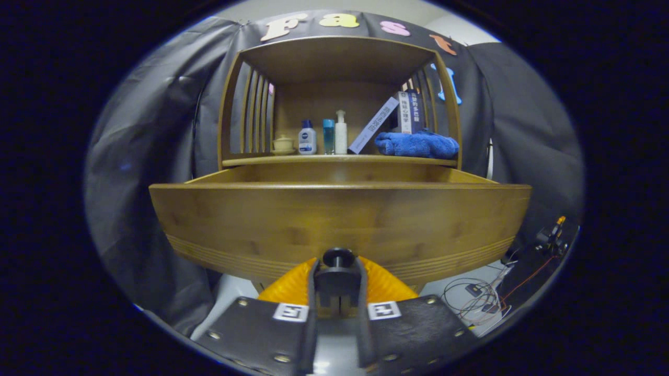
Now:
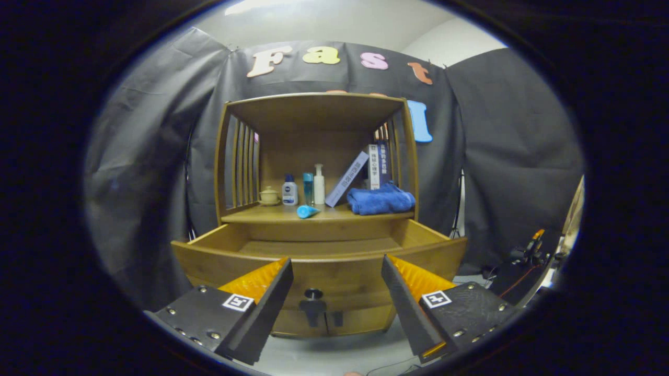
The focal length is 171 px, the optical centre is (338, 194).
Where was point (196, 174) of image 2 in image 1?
[204, 129]
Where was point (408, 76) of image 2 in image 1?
[432, 45]
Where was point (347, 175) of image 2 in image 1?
[374, 120]
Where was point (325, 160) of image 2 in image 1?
[348, 110]
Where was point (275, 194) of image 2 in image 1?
[291, 142]
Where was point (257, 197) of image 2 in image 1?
[270, 146]
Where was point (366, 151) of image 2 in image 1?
[395, 97]
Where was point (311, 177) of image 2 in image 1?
[332, 124]
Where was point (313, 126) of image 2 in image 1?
[336, 74]
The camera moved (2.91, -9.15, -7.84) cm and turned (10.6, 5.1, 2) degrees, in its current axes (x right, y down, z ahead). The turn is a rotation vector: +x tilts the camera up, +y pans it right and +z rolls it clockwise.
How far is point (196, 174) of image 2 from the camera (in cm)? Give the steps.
Same point in image 1: (204, 129)
Lens distortion: too large to triangulate
Estimated depth ~ 61.0 cm
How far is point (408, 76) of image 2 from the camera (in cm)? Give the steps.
Same point in image 1: (432, 45)
Lens distortion: too large to triangulate
Estimated depth ~ 78.3 cm
